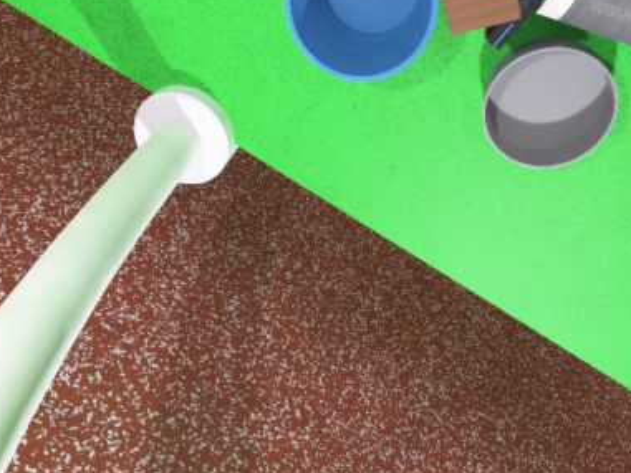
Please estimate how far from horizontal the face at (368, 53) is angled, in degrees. 77 degrees.
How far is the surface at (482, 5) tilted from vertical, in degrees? 90 degrees.
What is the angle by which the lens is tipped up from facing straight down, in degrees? 36 degrees.
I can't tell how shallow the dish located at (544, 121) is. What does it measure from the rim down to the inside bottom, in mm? 28 mm.
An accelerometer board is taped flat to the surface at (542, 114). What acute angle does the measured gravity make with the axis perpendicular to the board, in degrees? 0 degrees.
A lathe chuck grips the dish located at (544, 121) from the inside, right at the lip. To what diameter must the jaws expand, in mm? 92 mm.
